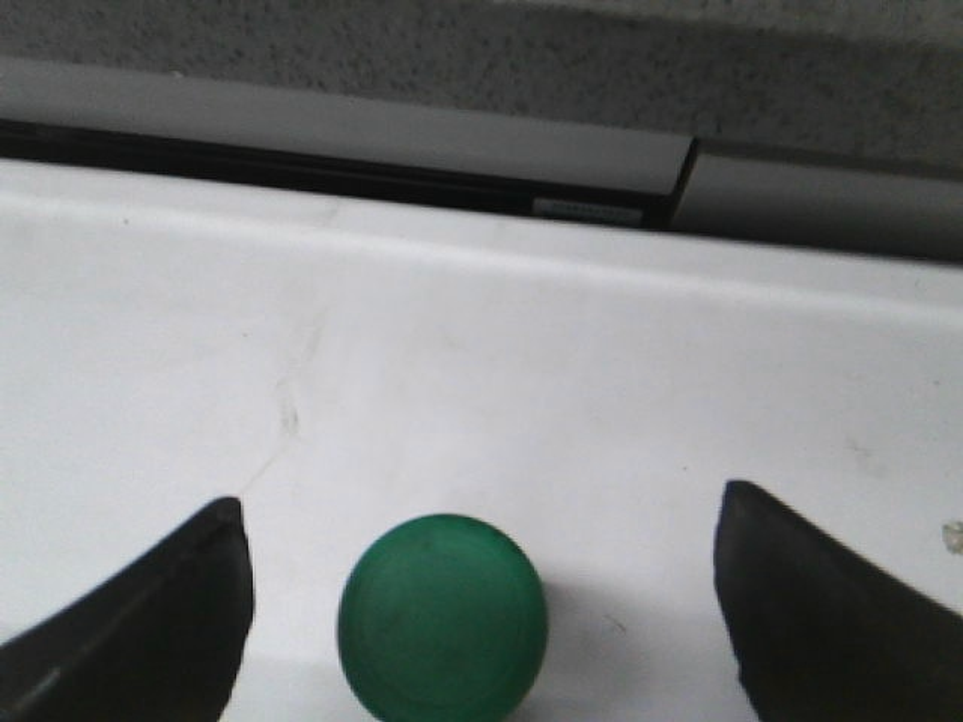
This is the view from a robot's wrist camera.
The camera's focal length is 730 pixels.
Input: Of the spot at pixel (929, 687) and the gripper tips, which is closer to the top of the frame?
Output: the gripper tips
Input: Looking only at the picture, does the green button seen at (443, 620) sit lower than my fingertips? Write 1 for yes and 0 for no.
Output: 1
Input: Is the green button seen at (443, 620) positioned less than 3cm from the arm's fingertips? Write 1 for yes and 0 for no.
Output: 1
